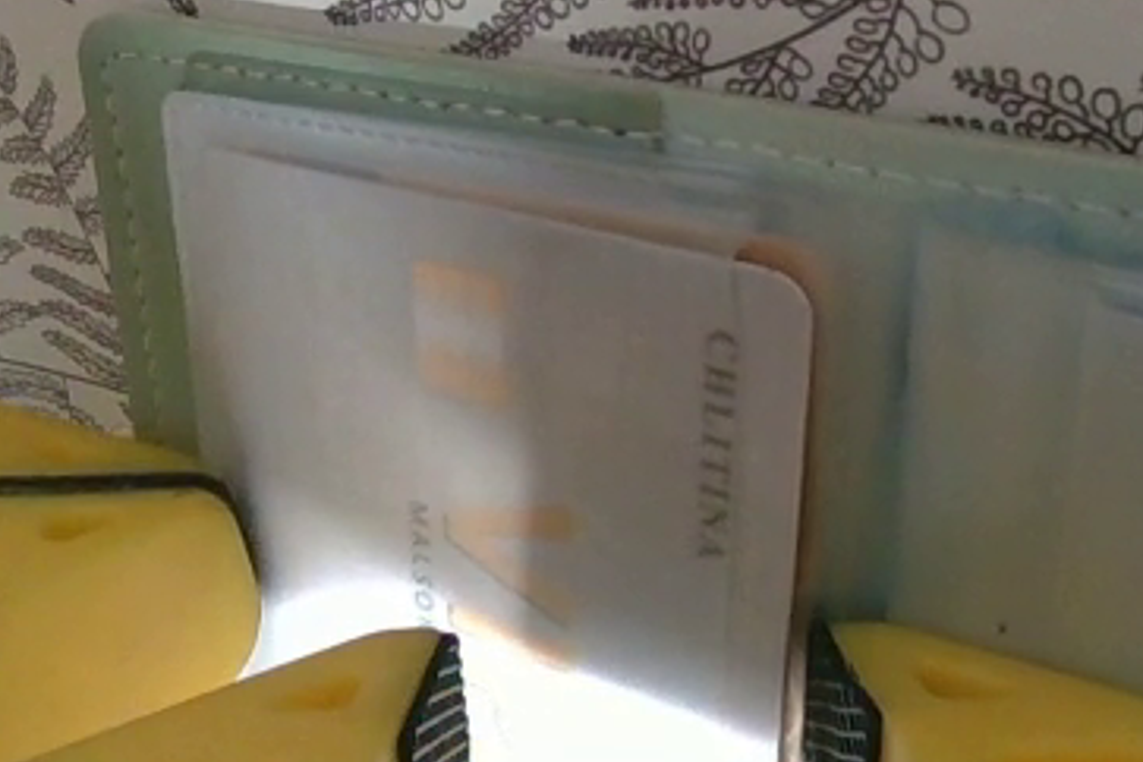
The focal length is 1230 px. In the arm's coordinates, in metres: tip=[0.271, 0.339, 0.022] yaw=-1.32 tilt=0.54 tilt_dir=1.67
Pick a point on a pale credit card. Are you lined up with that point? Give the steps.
Pale credit card: at (505, 429)
Going straight down, the gripper lands at: (661, 651)
Offset right in the image ≈ -0.013 m
Offset up in the image ≈ 0.016 m
Image right, in the arm's axes = (cos(yaw), sin(yaw)) = (cos(-1.32), sin(-1.32)) = (0.248, -0.969)
Image up, in the arm's axes = (-sin(yaw), cos(yaw)) = (0.969, 0.248)
Move = offset right × image right + offset up × image up = -0.013 × (0.248, -0.969) + 0.016 × (0.969, 0.248) = (0.012, 0.017) m
New position = tip + move = (0.271, 0.339) + (0.012, 0.017) = (0.283, 0.356) m
Distance to move = √(0.012² + 0.017²) = 0.021 m
Lined up (within 0.02 m)? 0.021 ≥ 0.02, so no
